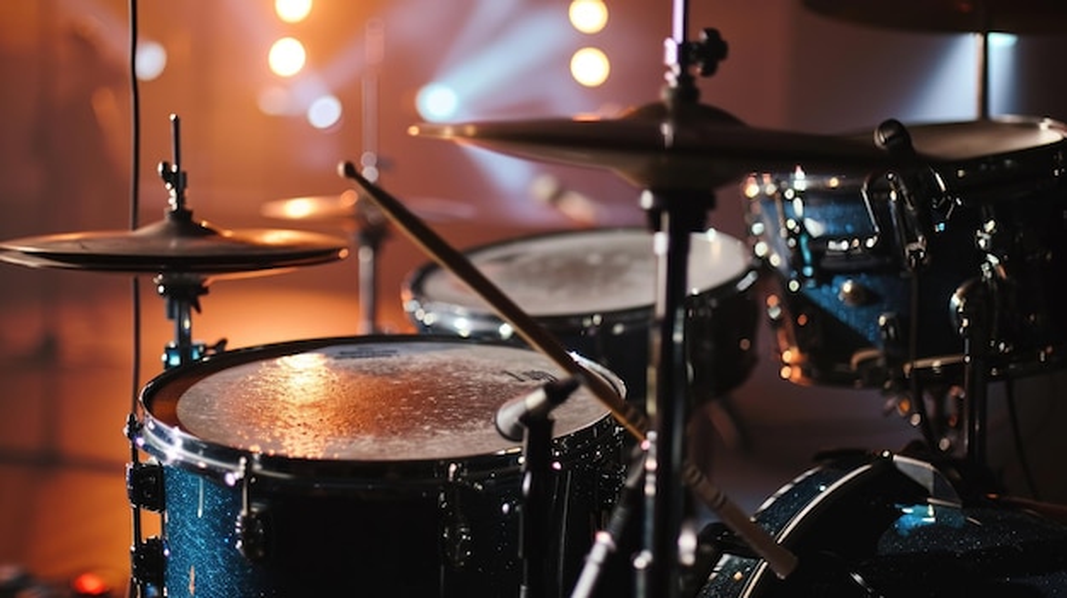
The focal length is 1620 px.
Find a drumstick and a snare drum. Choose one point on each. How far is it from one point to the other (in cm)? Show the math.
Drumstick: pixel (571, 367), depth ≈ 96.9 cm
Snare drum: pixel (607, 300), depth ≈ 161.7 cm
Difference in the image plane ≈ 6.4 cm
Depth difference = 161.7 − 96.9 = 64.8 cm
Straight-line distance = √(difference in the image plane² + depth difference²) = √(6.4² + 64.8²) = 65.1 cm
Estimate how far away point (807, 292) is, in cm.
146.5
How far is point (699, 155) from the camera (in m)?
0.88
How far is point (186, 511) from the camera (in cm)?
109.9
